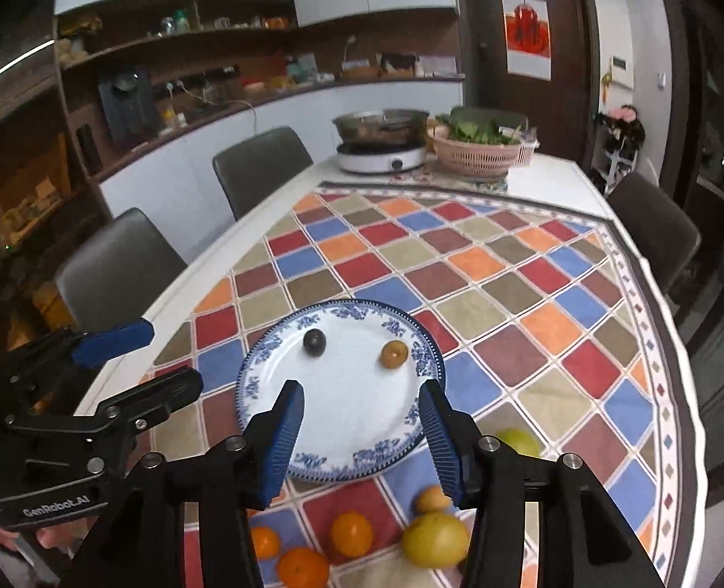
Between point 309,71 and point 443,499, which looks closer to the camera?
point 443,499

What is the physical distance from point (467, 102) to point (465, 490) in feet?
6.661

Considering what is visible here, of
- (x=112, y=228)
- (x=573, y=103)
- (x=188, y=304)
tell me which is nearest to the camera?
(x=188, y=304)

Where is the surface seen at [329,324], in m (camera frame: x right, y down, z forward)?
(-0.038, 0.036, 0.354)

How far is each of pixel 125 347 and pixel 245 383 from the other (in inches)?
6.75

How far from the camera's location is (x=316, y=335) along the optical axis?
0.321 meters

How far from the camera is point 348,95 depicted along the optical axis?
163.7 cm

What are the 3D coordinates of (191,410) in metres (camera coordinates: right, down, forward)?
(-0.200, 0.134, 0.287)

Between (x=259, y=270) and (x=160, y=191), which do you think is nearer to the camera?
(x=259, y=270)

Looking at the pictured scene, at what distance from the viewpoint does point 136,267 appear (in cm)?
67.8

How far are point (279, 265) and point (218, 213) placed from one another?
0.859 metres

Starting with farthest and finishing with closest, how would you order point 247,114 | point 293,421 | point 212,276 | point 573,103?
point 573,103, point 247,114, point 212,276, point 293,421

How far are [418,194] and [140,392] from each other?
62.6 centimetres

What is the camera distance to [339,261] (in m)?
0.464

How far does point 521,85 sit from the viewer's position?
4.961 feet

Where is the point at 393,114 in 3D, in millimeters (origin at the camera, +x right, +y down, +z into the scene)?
(93, -543, 775)

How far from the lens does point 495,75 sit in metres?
1.543

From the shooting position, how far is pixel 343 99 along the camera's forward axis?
5.451 feet

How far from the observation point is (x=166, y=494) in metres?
0.052

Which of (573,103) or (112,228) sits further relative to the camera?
(573,103)

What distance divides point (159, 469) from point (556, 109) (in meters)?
2.506

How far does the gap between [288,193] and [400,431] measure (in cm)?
65.1

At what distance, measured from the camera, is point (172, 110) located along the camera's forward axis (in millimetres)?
1048
